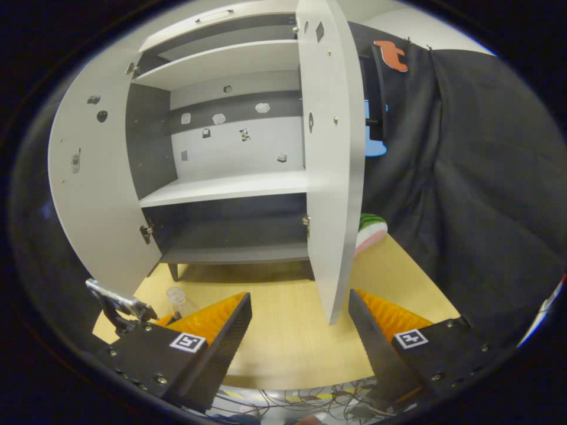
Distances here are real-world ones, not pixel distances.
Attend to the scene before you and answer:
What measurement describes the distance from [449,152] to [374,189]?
18.76 inches

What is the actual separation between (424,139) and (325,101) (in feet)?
2.600

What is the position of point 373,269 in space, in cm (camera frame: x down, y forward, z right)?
(22.5, 57.6, 31.1)

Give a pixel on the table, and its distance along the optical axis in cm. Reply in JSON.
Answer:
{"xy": [284, 348], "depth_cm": 35.0}

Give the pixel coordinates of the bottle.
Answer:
(178, 297)

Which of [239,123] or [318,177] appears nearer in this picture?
[318,177]

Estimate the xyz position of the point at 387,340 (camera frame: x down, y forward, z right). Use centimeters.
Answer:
(7.4, 6.3, 5.1)

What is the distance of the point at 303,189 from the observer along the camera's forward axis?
0.428 m

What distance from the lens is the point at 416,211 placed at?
869 millimetres

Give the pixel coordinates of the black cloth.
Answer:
(468, 195)

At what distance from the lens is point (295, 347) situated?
0.349 metres

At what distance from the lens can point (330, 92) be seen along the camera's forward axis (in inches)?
6.78

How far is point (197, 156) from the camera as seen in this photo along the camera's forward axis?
657mm

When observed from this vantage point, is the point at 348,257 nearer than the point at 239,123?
Yes

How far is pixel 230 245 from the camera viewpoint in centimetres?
61.5

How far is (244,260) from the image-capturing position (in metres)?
0.549

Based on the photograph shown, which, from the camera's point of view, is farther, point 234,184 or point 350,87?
point 234,184

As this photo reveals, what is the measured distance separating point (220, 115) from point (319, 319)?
0.821 m

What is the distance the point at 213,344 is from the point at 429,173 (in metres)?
1.061

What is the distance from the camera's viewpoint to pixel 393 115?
24.47 inches

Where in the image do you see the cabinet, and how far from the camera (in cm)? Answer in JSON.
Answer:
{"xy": [225, 136], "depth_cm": 62.5}
